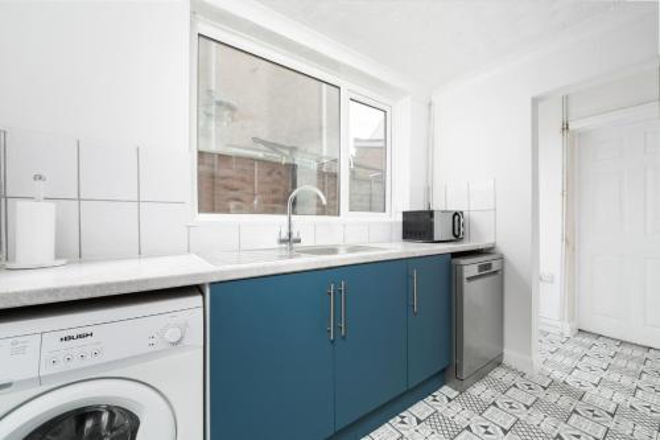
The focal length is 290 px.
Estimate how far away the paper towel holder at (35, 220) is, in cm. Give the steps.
Endpoints: (34, 173), (52, 267)
Actual size ≈ 32.9 cm
Apparent size = √((52 - 34)² + (267 - 173)²) = 96 px
Depth = focal length × actual size / apparent size = 290 × 32.9 / 96 = 99.4 cm
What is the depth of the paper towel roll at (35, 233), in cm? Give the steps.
Endpoints: (35, 200), (34, 266)
Actual size ≈ 22.2 cm
Apparent size = √((35 - 34)² + (266 - 200)²) = 66 px
Depth = focal length × actual size / apparent size = 290 × 22.2 / 66 = 97.5 cm
